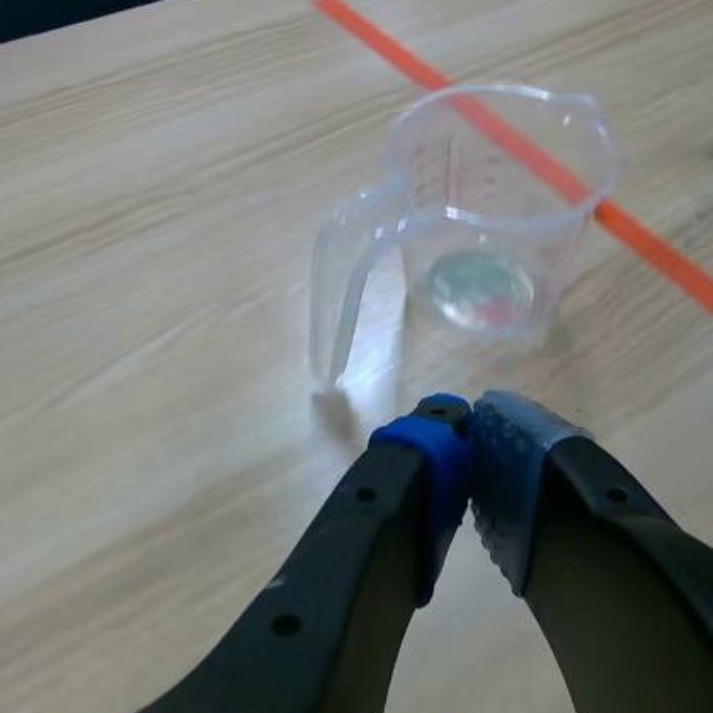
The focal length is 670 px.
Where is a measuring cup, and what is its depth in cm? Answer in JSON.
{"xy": [487, 239], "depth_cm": 27.8}
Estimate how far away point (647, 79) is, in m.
0.457
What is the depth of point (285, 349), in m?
0.312
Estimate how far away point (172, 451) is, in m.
0.280
